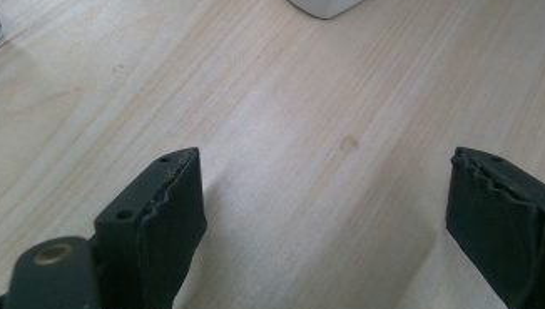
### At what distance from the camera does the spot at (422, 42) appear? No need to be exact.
The distance between the lens and the spot at (422, 42) is 135mm.

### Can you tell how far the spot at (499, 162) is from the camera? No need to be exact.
The photo places the spot at (499, 162) at a depth of 75mm.

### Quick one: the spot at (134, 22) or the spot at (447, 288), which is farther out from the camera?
Of the pair the spot at (447, 288) and the spot at (134, 22), the one farther out is the spot at (134, 22).

